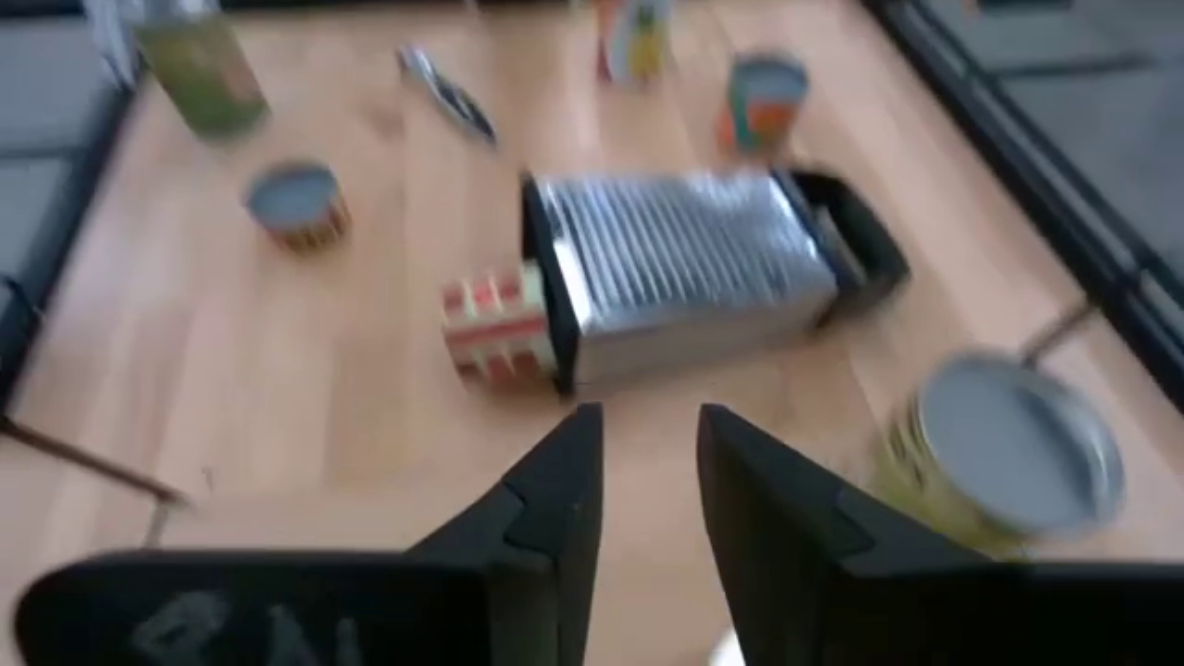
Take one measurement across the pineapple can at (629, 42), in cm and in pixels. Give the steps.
Real size ≈ 5.8 cm
Endpoints: (600, 42), (666, 42)
Apparent size = 666 − 600 = 66 px
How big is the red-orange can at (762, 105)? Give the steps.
Real size ≈ 8.0 cm
Endpoints: (750, 153), (776, 55)
Apparent size = √((776 − 750)² + (153 − 55)²) = 101 px
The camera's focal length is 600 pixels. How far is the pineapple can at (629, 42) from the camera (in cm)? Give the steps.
Depth = focal length × real size ÷ apparent size = 600 × 5.8 ÷ 66 = 52.7 cm
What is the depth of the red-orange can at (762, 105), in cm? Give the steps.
Depth = focal length × real size ÷ apparent size = 600 × 8.0 ÷ 101 = 47.5 cm
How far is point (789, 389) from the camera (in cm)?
38.1
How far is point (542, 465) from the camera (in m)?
0.08
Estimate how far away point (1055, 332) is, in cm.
41.1
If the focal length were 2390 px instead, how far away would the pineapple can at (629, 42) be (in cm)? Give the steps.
Depth = focal length × real size ÷ apparent size = 2390 × 5.8 ÷ 66 = 210.0 cm
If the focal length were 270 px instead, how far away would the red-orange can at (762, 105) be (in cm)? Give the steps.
Depth = focal length × real size ÷ apparent size = 270 × 8.0 ÷ 101 = 21.4 cm
